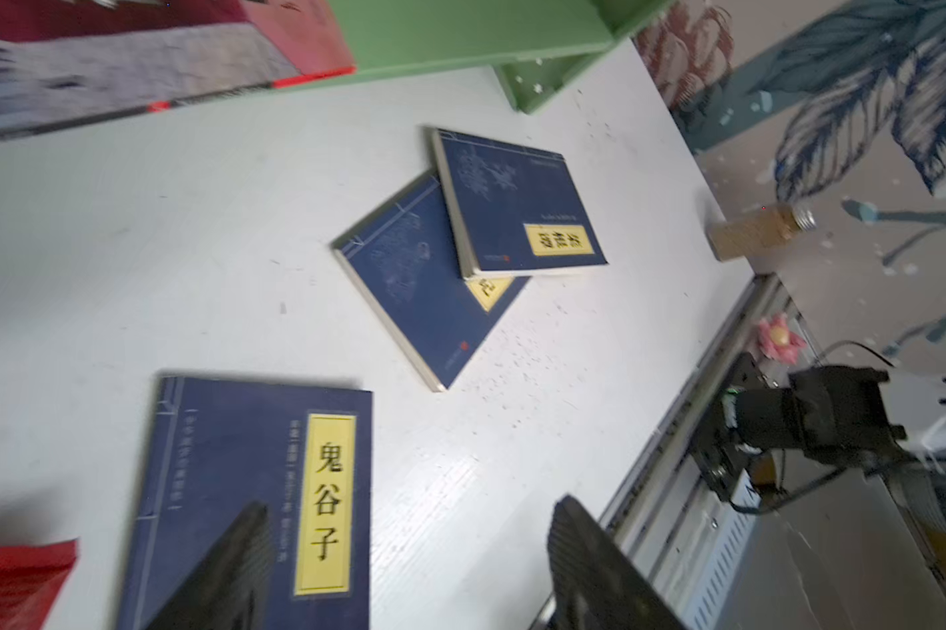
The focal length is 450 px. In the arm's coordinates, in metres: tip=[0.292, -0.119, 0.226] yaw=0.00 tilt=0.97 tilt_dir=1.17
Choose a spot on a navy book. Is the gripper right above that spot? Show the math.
Navy book: pixel (273, 444)
Going straight down, the gripper lands at: (235, 481)
Gap right in the picture ≈ 0.019 m
Gap up in the picture ≈ 0.019 m
Picture right, in the arm's axes = (cos(yaw), sin(yaw)) = (cos(0.00), sin(0.00)) = (1.000, 0.000)
Picture up, in the arm's axes = (-sin(yaw), cos(yaw)) = (0.000, 1.000)
Move = gap right × picture right + gap up × picture up = 0.019 × (1.000, 0.000) + 0.019 × (0.000, 1.000) = (0.019, 0.019) m
Goal = tip + move = (0.292, -0.119) + (0.019, 0.019) = (0.311, -0.100) m
Distance to move = √(0.019² + 0.019²) = 0.027 m
Lined up (within 0.02 m)? 0.027 ≥ 0.02, so no
